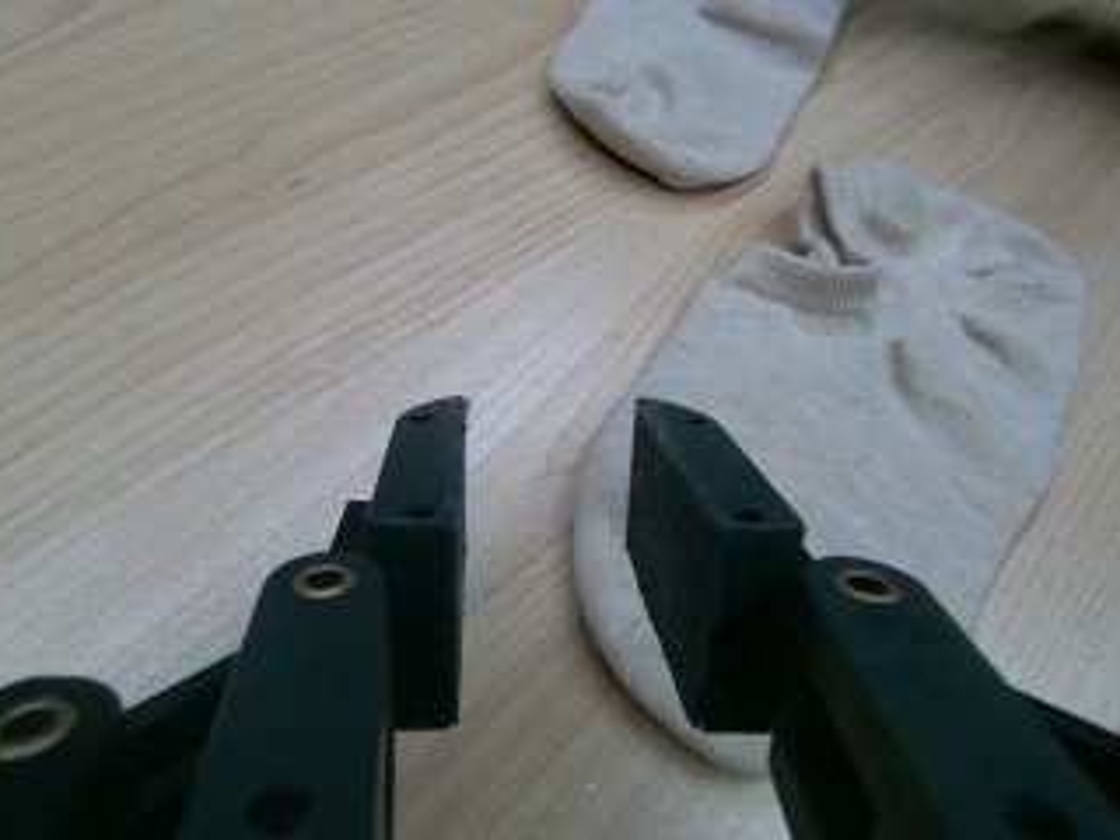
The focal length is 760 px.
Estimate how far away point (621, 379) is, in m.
0.18
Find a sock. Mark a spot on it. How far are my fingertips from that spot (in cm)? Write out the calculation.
Where the fingertips would meet: pixel (541, 471), depth ~ 11.4 cm
Sock: pixel (876, 355), depth ~ 17.9 cm
Forward = object depth - fingertip depth = 17.9 - 11.4 = 6.5 cm
Right of the fingertips ~ 8.5 cm
Down from the fingertips ~ -2.3 cm
Straight-line distance = sqrt(forward**2 + right**2 + down**2) = sqrt(6.5**2 + 8.5**2 + (-2.3)**2) = 10.9 cm
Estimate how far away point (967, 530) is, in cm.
16.0
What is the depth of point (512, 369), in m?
0.18
